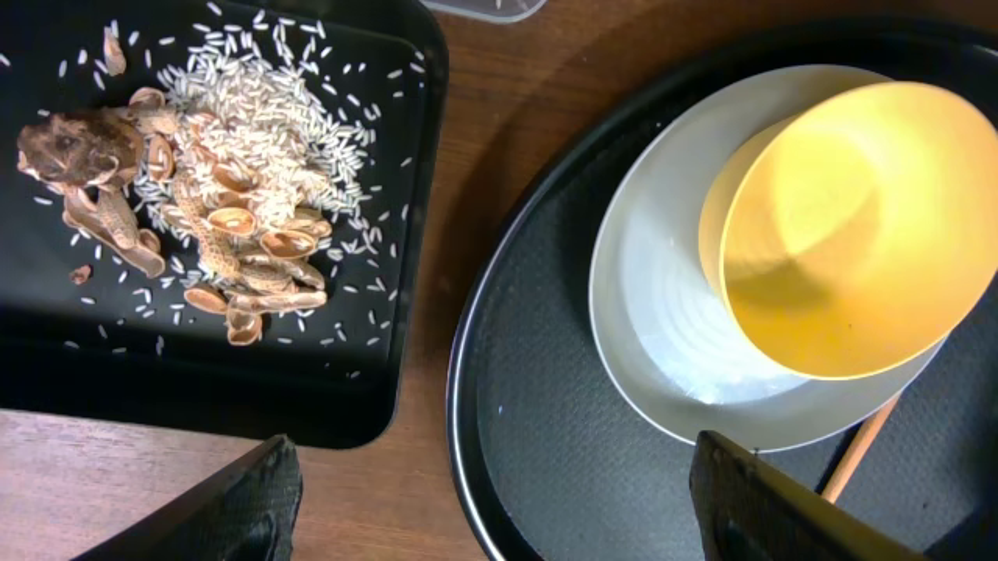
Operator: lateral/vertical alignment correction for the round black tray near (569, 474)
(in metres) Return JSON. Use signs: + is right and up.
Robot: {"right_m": 0.040, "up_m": -0.149}
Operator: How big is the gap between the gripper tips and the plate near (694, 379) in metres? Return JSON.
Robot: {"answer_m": 0.201}
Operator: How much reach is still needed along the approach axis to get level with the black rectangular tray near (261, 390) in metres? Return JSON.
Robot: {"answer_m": 0.130}
